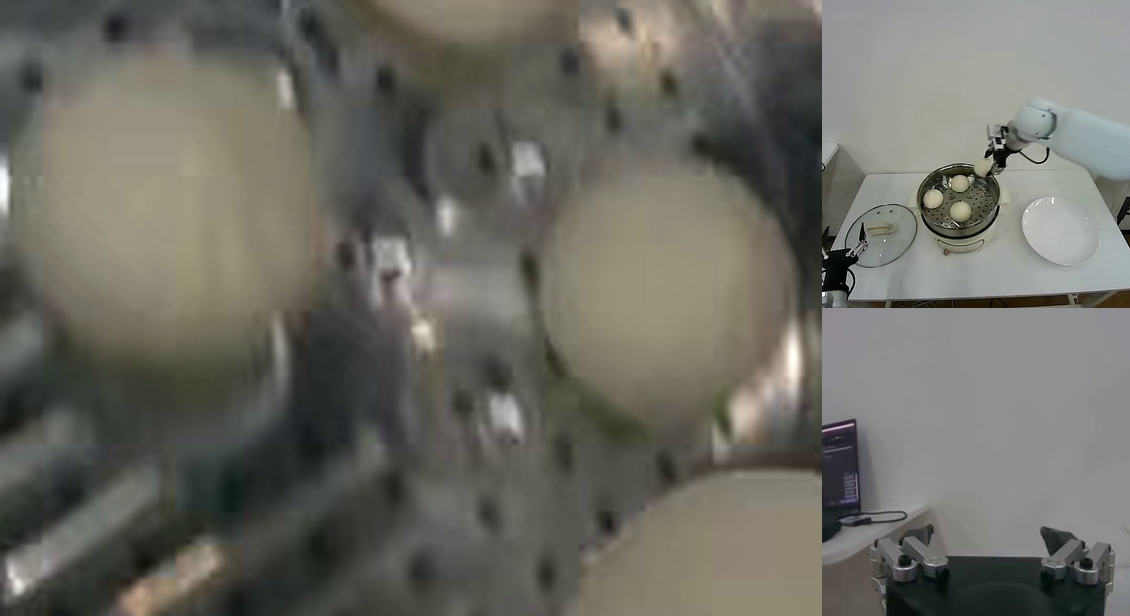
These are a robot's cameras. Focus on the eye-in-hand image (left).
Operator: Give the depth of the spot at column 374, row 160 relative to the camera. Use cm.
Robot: 40.4cm
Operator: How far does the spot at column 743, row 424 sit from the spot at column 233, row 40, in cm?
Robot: 17.6cm
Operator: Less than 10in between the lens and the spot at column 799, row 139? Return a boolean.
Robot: False
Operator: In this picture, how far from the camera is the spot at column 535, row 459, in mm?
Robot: 386mm
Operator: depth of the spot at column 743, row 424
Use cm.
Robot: 38.1cm
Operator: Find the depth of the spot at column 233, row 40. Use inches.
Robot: 16.0in
